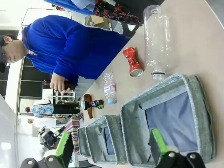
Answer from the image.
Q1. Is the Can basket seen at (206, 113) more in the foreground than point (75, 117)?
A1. yes

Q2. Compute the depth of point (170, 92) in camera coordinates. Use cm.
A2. 40.4cm

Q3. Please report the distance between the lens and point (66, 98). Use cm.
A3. 531.6cm

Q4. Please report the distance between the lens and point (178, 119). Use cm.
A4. 37.6cm

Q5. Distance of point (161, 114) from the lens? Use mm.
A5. 438mm

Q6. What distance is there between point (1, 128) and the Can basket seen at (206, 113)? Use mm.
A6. 4643mm

